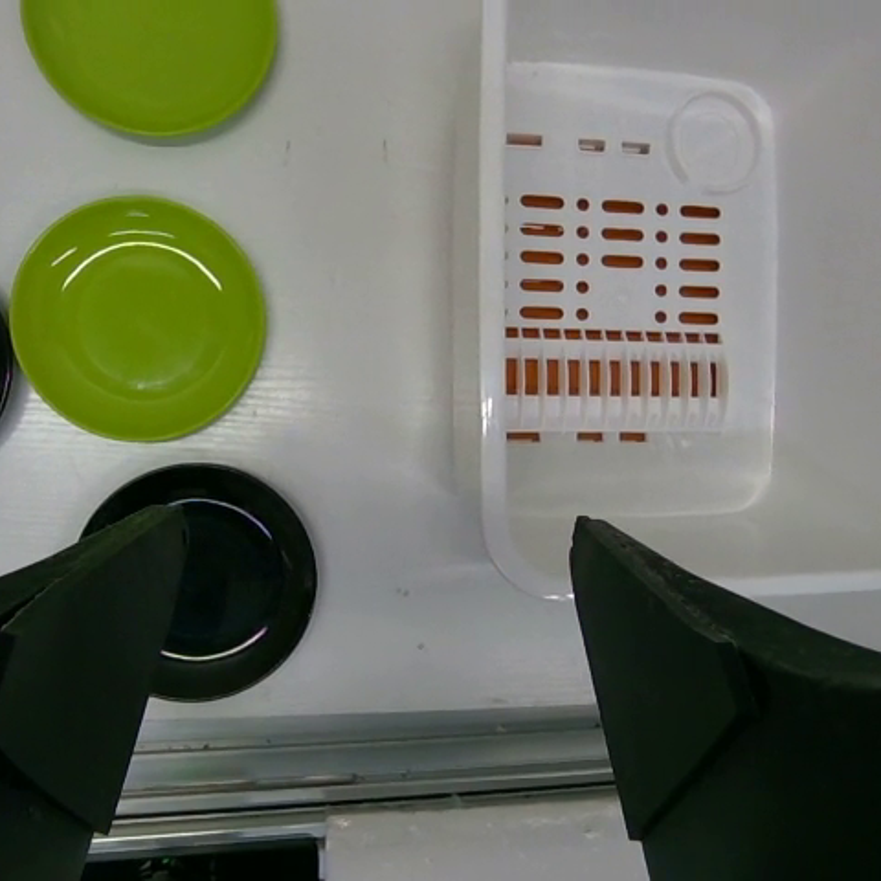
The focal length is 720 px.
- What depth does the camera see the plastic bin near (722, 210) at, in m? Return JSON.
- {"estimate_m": 0.500}
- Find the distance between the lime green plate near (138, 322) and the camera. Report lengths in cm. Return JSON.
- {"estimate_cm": 45.3}
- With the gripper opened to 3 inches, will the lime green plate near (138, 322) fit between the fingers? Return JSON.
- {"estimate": false}
